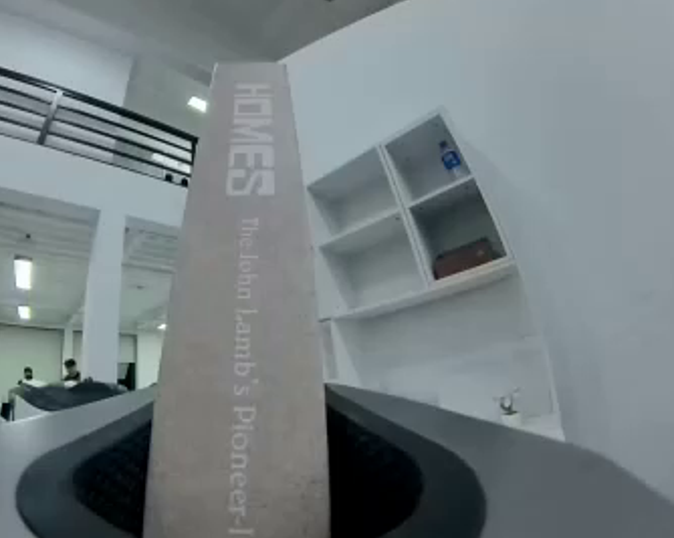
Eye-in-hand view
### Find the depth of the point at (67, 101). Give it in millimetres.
2027

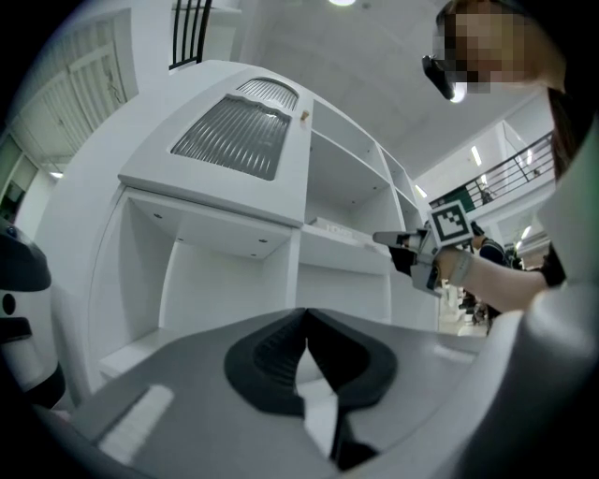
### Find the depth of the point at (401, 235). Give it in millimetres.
243

